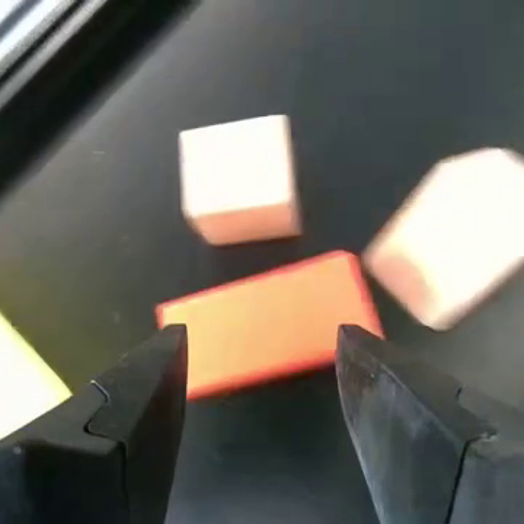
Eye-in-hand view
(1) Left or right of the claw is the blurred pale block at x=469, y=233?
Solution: right
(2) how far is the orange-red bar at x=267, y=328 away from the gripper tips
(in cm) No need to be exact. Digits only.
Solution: 2
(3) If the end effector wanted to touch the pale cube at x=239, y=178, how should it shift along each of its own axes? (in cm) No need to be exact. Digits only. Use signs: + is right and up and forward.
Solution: -1, 3, 4
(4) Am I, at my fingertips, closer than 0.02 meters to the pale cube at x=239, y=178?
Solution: no
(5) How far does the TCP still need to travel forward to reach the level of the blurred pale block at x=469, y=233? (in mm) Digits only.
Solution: 26
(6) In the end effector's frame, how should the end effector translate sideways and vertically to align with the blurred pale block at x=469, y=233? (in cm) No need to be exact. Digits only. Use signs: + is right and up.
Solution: 6, 2
